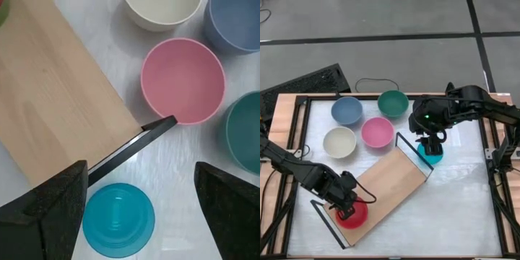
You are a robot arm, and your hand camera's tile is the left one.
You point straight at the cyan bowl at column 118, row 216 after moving 0.01 meters left and 0.24 meters down.
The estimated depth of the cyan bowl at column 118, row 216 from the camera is 0.43 meters.
